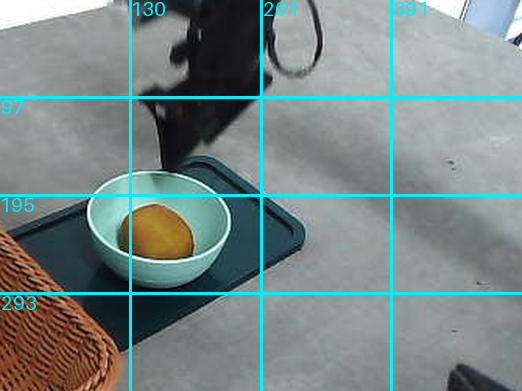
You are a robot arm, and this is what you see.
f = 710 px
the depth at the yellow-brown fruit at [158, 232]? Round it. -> 59 centimetres
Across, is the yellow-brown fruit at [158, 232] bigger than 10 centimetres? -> No
